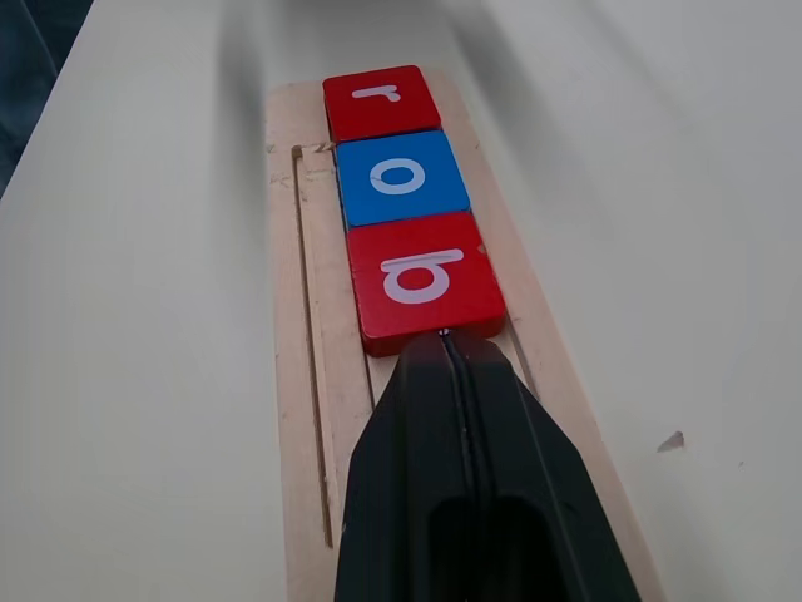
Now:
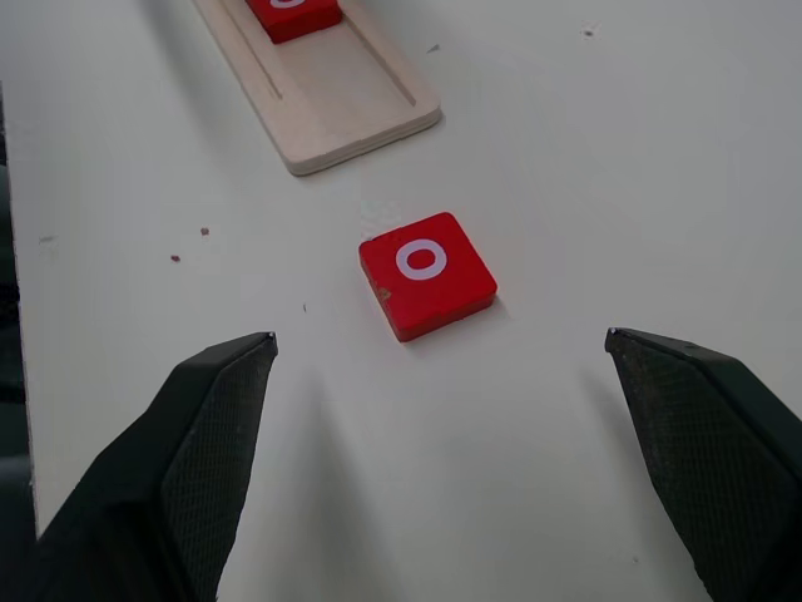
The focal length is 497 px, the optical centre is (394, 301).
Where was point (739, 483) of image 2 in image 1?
on the gripper
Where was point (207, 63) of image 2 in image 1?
[265, 345]
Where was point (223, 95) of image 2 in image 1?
[268, 429]
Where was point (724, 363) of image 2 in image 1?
on the gripper
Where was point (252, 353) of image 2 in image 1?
on the gripper
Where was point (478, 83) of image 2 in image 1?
[745, 538]
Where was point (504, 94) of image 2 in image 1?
out of view
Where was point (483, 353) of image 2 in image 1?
out of view
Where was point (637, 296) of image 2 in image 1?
out of view
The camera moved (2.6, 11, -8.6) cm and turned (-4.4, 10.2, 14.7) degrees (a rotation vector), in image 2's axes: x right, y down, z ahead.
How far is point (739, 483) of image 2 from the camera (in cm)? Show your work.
In image 1: it moves with the camera, so can't triangulate
Depth by eye ≈ 6.5 cm
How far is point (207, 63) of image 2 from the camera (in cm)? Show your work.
In image 1: (265, 345)
Lens distortion: small
With the camera's turn undone = (265, 345) rotated by (4.4, -10.2, -14.7) degrees = (179, 353)
Disparity in y = 353 - 63 = 290 px
Pixels from centre = 353 - 301 = 52 px
Depth = (focal length × move down - pixels from centre × move ahead) / disparity = (497 × 11 - 52 × (-8.6)) / 290 = (5467 - (-447.2)) / 290 = 5914.2 / 290 = 20.4 cm
